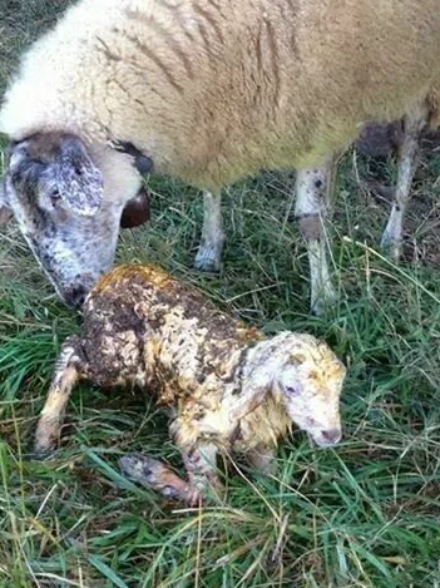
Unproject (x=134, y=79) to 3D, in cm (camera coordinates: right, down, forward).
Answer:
(-22, -55, 258)

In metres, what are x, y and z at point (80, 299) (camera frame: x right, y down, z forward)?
(-0.36, 0.01, 2.62)

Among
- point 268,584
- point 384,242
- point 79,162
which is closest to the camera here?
point 268,584

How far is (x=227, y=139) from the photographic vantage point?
9.30 feet

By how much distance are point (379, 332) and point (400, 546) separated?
0.78m

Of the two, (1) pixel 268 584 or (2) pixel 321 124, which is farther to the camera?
(2) pixel 321 124

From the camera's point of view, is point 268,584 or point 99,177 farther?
point 99,177

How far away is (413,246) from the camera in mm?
3660

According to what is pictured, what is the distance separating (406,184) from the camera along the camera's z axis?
3.68 meters

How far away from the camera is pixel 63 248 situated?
2566 millimetres

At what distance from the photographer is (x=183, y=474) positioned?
2339 mm

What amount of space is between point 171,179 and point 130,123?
1126 millimetres

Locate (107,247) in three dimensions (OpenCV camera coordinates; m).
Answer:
(-0.29, -0.12, 2.61)

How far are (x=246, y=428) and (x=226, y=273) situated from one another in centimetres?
103

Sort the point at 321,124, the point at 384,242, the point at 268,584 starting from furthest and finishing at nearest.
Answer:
the point at 384,242
the point at 321,124
the point at 268,584

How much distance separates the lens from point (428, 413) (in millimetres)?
2610

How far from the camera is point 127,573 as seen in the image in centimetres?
215

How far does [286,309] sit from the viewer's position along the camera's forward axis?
3.02 meters

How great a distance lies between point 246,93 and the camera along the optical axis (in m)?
2.78

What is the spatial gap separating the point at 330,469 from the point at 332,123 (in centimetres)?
110

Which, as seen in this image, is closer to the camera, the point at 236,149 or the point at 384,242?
the point at 236,149

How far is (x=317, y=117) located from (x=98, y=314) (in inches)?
37.8

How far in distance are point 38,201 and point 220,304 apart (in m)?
0.70
